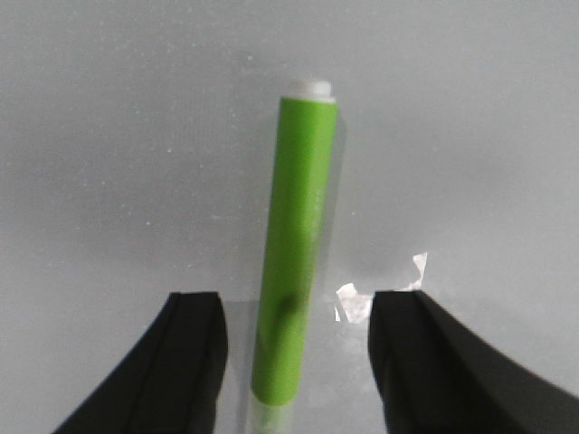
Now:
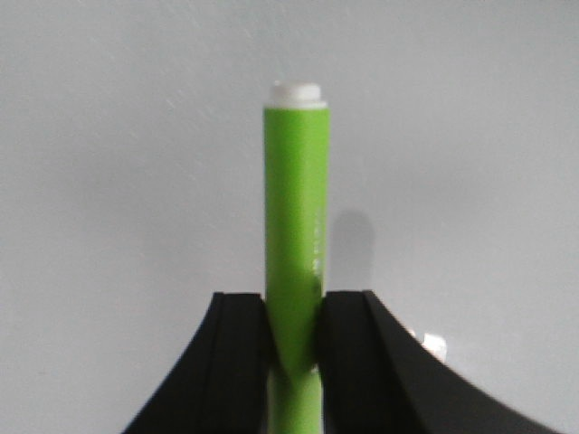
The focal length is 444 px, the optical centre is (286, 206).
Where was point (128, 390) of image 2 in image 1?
[22, 295]
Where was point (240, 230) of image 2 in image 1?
[130, 89]
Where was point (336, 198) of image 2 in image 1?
[249, 39]
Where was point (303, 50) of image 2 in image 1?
out of view
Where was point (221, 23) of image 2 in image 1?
out of view
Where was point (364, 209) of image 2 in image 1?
[287, 52]
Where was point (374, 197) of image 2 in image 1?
[300, 34]
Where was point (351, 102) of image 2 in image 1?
out of view
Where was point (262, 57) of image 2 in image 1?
out of view
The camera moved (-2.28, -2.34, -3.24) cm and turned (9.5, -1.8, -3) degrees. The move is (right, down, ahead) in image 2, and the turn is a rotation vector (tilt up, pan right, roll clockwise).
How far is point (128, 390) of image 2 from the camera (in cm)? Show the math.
In image 1: (22, 295)
Lens distortion: small
With the camera's turn undone = (22, 295) rotated by (-9.5, 1.8, 3) degrees = (23, 358)
Shift in x = 23 − 128 = -105 px
Pixels from centre = 23 − 286 = -263 px
Depth = (focal length × move right − pixels from centre × move ahead) ÷ shift = (444 × (-2.28) − (-263) × (-3.24)) ÷ (-105) = (-1012.32 − 852.12) ÷ (-105) = -1864.44 ÷ (-105) = 17.8 cm
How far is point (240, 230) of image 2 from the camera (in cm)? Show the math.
In image 1: (130, 89)
Lens distortion: small
With the camera's turn undone = (130, 89) rotated by (-9.5, 1.8, 3) degrees = (154, 159)
Shift in x = 154 − 240 = -86 px
Pixels from centre = 154 − 286 = -132 px
Depth = (focal length × move right − pixels from centre × move ahead) ÷ shift = (444 × (-2.28) − (-132) × (-3.24)) ÷ (-86) = (-1012.32 − 427.68) ÷ (-86) = -1440 ÷ (-86) = 16.7 cm
